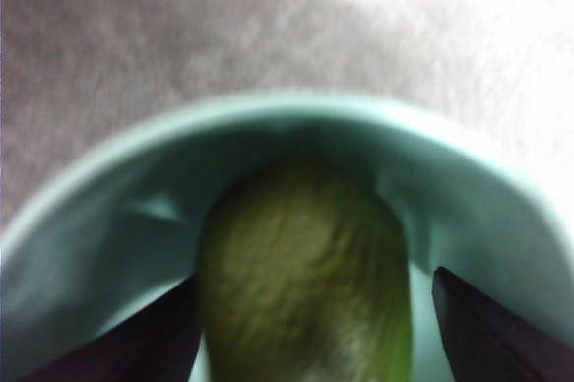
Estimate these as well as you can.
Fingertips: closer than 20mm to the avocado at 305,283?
nope
